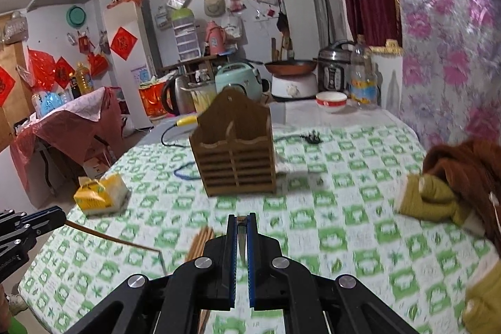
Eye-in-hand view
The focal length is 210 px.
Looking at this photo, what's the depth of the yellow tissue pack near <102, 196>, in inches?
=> Close to 16.2 in.
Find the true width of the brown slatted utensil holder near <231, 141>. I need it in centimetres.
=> Maybe 14.6 cm.
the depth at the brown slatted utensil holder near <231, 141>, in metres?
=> I'd estimate 0.367 m.
